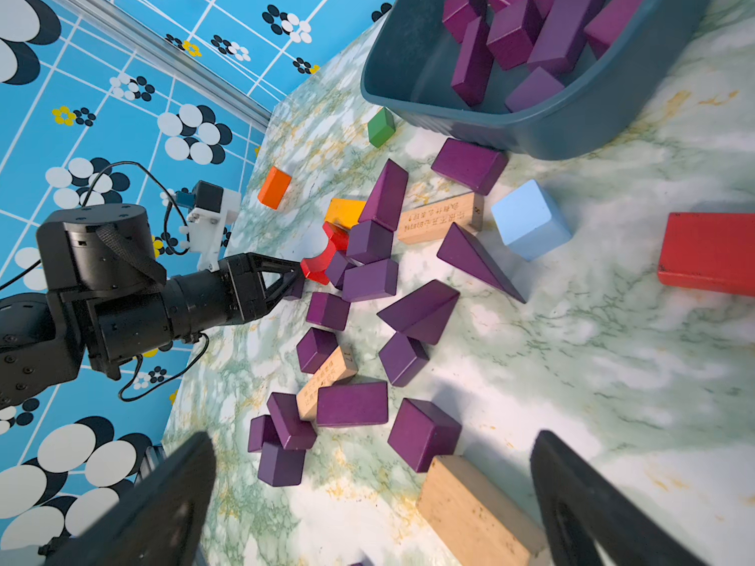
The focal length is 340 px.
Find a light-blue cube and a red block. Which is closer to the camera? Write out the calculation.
Light-blue cube: pixel (533, 228), depth ≈ 18.8 cm
Red block: pixel (737, 253), depth ≈ 13.7 cm
Depths: 13.7 < 18.8
Closer: red block
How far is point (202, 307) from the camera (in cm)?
33.3
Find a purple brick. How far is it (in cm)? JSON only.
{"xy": [426, 431], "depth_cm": 19.6}
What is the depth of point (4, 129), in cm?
55.6
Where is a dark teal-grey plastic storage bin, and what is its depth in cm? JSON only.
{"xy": [563, 128], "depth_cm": 18.0}
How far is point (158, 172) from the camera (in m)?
0.693
